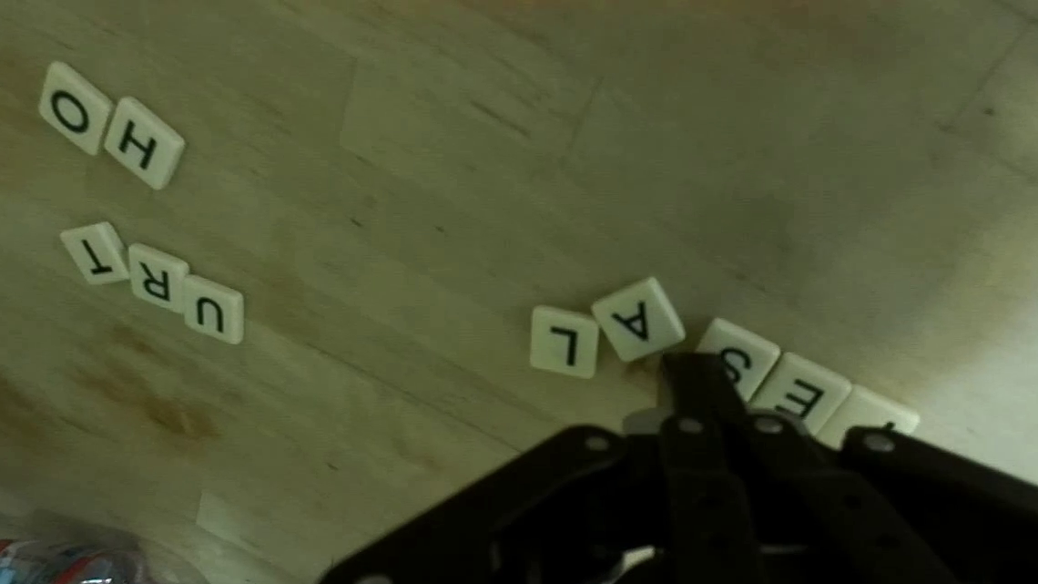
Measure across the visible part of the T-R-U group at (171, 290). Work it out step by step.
Real span ~ 6.4 cm
Endpoints: (61, 234), (243, 326)
Apparent span = sqrt((243 - 61)**2 + (326 - 234)**2) = 204 px
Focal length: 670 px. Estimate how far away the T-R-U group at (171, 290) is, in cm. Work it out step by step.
Distance = focal length * real span / apparent span = 670 * 6.4 / 204 = 21.0 cm
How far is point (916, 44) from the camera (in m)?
0.132
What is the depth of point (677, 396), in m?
0.143
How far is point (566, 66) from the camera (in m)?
0.151
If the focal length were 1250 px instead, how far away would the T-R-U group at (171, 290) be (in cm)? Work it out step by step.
Distance = focal length * real span / apparent span = 1250 * 6.4 / 204 = 39.2 cm
